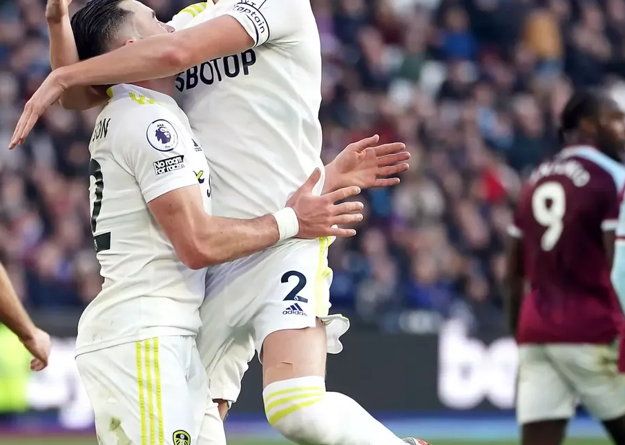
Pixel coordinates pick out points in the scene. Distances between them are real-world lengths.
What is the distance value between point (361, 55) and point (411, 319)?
25.8 ft

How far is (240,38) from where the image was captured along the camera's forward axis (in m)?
11.5

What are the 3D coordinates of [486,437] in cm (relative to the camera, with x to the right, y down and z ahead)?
(195, 240, 4550)

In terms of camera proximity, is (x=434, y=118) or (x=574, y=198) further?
(x=434, y=118)

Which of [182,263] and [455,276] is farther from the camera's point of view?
[455,276]

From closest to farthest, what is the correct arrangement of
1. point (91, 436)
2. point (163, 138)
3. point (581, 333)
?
point (163, 138), point (581, 333), point (91, 436)

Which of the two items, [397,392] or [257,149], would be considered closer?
[257,149]

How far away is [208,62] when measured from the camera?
39.3 feet

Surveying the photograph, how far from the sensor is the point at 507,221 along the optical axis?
5129cm

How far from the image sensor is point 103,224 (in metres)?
11.8

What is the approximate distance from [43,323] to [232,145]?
31914 millimetres

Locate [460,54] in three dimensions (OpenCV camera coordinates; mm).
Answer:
(2078, -2354, 57346)

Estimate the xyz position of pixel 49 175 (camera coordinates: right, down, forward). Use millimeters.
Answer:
(-3042, -539, 47067)

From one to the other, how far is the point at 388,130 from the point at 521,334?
33.1 meters

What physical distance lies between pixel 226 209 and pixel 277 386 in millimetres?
618

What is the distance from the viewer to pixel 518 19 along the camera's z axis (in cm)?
5865

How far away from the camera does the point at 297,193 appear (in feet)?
39.2

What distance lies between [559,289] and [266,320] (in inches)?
321

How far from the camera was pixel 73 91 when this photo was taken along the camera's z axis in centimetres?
1179

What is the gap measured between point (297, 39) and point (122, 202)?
2.45 feet

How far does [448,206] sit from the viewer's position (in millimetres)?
52226

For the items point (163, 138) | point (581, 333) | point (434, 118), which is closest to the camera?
point (163, 138)

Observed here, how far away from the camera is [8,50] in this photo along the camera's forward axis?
49632mm
